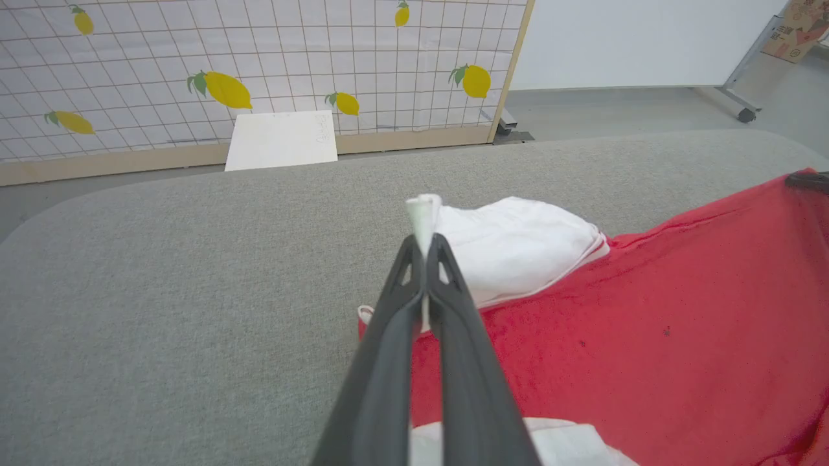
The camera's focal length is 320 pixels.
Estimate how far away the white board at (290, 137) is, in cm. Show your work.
Actual size ≈ 20.4 cm
Opposite edges: (230, 143), (334, 134)
Apparent size = √((334 − 230)² + (143 − 134)²) = 104 px
Depth = focal length × actual size ÷ apparent size = 320 × 20.4 ÷ 104 = 62.8 cm
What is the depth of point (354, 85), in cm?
68.5
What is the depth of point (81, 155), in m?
0.657
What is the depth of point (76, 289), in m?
0.217
